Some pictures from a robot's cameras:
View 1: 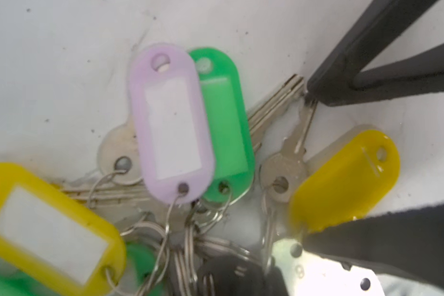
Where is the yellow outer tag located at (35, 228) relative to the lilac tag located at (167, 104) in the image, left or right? left
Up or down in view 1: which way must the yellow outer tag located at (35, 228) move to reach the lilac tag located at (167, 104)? up
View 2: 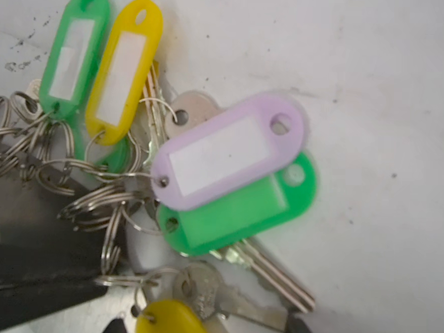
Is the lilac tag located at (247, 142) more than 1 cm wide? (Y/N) Y
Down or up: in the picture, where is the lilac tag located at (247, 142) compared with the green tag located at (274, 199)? up
